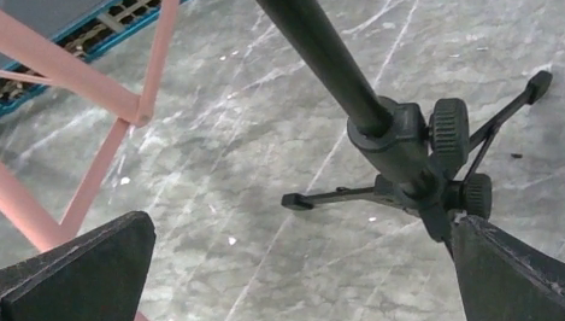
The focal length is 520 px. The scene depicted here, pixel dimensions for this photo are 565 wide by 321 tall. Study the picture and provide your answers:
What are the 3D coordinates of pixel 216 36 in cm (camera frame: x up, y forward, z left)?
(9.9, 42.3, 5.2)

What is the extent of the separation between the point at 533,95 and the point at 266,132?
0.580ft

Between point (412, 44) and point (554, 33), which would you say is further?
point (412, 44)

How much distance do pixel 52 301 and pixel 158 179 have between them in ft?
1.01

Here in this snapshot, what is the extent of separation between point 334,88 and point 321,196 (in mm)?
198

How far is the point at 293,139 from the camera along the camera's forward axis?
0.36 metres

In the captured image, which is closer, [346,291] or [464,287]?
[464,287]

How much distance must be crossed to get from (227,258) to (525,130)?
207mm

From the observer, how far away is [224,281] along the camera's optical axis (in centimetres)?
35.1

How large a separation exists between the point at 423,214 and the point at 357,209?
0.11 meters

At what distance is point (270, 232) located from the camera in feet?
1.14

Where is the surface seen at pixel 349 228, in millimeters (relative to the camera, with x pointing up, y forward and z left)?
(-43, 325, -43)

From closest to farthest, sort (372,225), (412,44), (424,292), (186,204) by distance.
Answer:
1. (424,292)
2. (372,225)
3. (412,44)
4. (186,204)

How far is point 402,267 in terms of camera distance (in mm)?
303

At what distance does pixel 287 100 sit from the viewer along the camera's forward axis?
0.38m

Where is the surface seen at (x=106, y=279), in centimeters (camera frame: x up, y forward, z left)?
(-2.7, 12.2, 4.0)

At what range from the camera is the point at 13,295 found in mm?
89

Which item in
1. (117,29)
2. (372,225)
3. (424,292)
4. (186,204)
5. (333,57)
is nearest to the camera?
(333,57)

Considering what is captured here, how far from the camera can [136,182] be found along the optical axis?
410 millimetres

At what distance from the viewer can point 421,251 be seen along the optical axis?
302 mm

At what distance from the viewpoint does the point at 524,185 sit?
288mm

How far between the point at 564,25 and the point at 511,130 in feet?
0.24

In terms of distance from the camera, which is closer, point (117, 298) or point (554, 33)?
point (117, 298)
